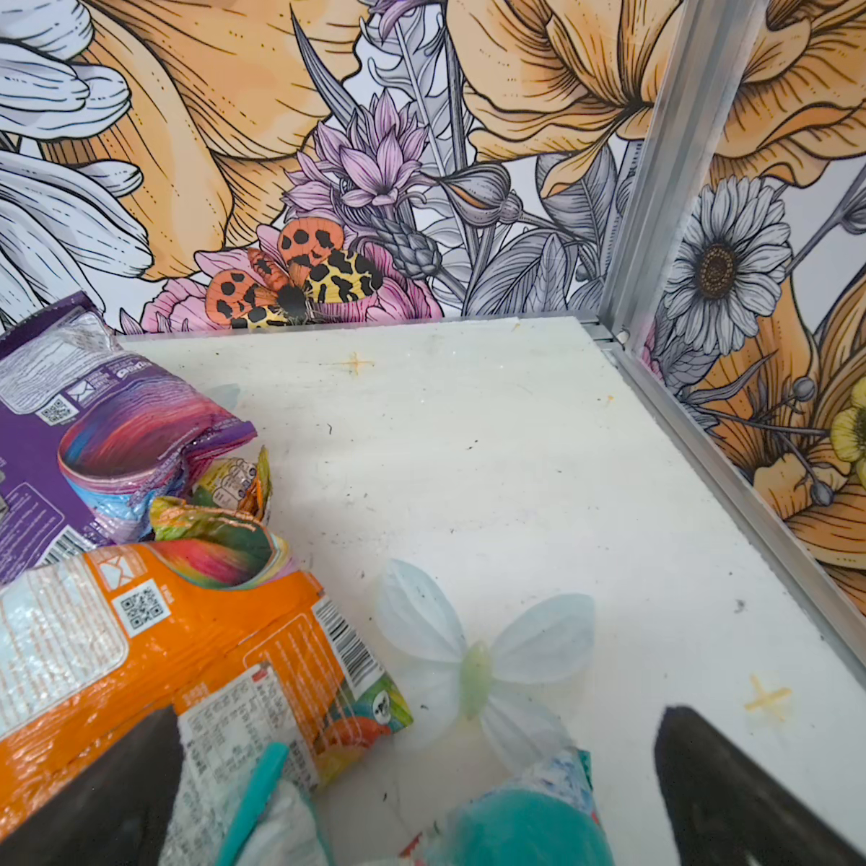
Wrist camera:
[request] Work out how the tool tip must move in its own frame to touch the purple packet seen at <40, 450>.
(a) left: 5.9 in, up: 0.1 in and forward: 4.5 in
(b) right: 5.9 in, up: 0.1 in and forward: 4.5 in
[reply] a
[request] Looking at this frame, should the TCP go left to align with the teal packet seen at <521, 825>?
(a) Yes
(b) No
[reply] b
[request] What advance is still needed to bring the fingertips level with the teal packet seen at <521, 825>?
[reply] 0.7 in
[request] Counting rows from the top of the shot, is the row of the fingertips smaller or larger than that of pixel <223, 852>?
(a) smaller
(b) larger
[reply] a
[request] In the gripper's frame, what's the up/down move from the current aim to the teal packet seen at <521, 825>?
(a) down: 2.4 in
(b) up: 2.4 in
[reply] a
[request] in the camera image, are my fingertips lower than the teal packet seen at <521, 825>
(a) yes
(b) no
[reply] b
